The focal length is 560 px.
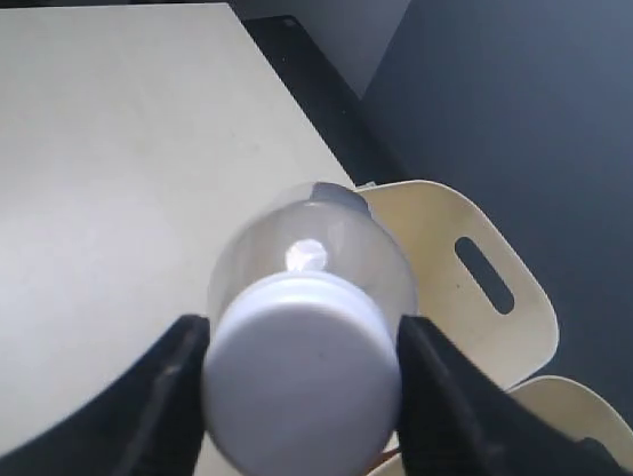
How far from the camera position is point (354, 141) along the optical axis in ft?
3.035

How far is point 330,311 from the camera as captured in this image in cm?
10.0

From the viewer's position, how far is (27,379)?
1.411 feet

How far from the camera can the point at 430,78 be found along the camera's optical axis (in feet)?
3.063

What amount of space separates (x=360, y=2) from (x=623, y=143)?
52.7 cm

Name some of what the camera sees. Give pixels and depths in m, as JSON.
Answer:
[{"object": "bin", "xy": [470, 286], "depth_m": 0.510}]

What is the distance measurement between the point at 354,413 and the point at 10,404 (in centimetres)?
41.5

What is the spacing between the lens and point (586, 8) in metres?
0.719

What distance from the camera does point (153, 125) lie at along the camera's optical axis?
0.623 meters

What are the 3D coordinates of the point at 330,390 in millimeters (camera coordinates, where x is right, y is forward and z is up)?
(2, 87, -23)

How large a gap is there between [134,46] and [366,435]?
70.9 centimetres

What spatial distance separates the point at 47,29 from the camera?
2.164 feet

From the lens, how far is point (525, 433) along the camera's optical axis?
0.265 ft

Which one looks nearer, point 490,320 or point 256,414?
point 256,414

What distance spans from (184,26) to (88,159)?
0.278 metres

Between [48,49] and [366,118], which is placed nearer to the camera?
[48,49]

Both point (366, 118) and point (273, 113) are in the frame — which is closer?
point (273, 113)

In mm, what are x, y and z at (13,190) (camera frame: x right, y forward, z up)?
(-281, 519, 44)
